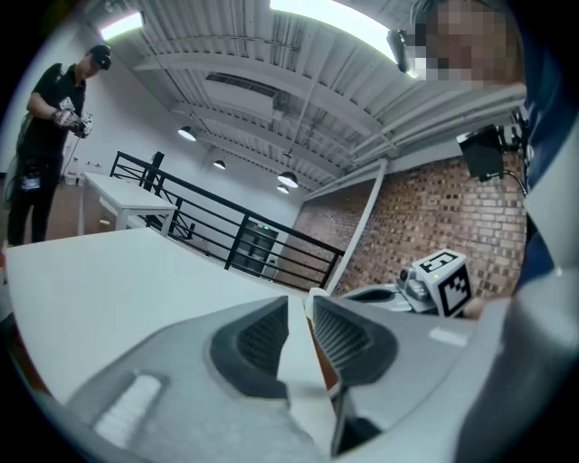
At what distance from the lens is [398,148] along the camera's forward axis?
145.4cm

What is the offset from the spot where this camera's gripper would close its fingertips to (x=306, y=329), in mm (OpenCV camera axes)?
(32, 251, 243)

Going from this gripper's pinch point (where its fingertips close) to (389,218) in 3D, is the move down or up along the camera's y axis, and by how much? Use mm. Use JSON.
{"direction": "up", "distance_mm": 174}

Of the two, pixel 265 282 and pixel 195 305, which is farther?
pixel 265 282

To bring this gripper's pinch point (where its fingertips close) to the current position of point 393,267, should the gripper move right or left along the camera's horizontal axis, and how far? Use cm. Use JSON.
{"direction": "right", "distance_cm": 96.3}

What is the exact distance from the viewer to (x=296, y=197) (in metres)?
5.174

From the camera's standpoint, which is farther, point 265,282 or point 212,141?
point 212,141

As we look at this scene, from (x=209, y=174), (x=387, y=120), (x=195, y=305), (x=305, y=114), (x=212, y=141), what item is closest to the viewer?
(x=195, y=305)

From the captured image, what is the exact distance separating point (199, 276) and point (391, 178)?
2216 mm

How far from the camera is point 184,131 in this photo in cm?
215.8

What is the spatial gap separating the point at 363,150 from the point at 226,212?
4419 millimetres

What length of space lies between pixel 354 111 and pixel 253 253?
5301 millimetres

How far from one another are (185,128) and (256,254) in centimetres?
469.5

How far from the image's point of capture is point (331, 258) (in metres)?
2.243

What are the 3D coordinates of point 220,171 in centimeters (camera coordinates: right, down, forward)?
(-272.5, -215.9, 455.3)

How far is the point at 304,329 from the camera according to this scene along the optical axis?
0.351 metres

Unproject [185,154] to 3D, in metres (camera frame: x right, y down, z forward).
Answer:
(-3.734, -2.587, 3.643)

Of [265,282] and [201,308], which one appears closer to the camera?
[201,308]

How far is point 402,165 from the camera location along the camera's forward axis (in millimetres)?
1439

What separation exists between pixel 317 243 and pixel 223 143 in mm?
4634

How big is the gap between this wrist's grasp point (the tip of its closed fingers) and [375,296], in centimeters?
14.5

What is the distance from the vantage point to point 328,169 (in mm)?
3113

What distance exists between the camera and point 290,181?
2.772 m

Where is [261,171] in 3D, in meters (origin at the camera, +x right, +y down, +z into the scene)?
(-1.152, -2.143, 4.797)

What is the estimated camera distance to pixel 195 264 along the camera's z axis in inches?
16.78

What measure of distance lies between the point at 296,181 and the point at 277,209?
93.33 inches

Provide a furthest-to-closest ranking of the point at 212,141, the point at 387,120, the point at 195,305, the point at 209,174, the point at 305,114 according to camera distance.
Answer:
the point at 209,174, the point at 212,141, the point at 305,114, the point at 387,120, the point at 195,305
